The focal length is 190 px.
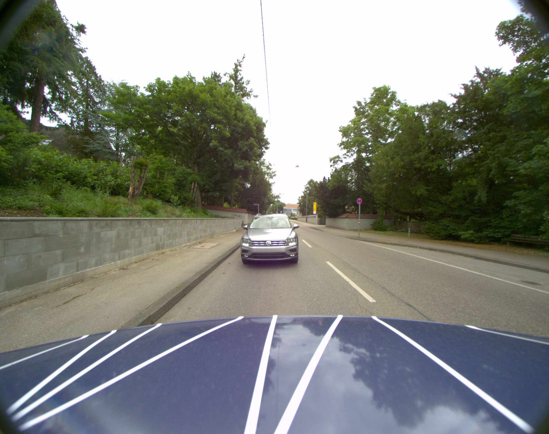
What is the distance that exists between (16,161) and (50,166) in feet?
6.17

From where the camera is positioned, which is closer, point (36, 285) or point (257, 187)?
point (36, 285)

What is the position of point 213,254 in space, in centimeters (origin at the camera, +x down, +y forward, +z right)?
(140, 759, -246)

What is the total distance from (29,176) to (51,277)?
4.57 meters

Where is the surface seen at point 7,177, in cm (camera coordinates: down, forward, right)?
(-125, 582, -810)

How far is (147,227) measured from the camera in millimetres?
5834

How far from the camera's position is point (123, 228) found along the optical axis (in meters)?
4.91

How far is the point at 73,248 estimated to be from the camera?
3.70m

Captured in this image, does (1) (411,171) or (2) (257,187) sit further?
(2) (257,187)

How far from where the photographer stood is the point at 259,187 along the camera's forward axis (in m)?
26.5

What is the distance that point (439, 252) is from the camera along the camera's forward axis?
9.50m

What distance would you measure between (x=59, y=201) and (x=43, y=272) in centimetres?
366

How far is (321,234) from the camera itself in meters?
18.8

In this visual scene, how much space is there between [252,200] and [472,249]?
67.8 ft

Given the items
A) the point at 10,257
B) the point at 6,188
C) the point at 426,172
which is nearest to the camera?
the point at 10,257

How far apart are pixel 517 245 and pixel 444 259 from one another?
22.5ft

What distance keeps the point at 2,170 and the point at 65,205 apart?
1.83m

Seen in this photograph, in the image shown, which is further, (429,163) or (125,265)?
(429,163)

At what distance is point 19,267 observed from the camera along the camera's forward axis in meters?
2.93

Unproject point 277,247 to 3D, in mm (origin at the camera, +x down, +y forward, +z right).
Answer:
(825, 5580, 62)

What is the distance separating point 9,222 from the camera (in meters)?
4.04

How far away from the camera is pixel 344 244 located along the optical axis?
11309 millimetres

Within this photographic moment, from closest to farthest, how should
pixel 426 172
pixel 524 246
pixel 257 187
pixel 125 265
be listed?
1. pixel 125 265
2. pixel 524 246
3. pixel 426 172
4. pixel 257 187
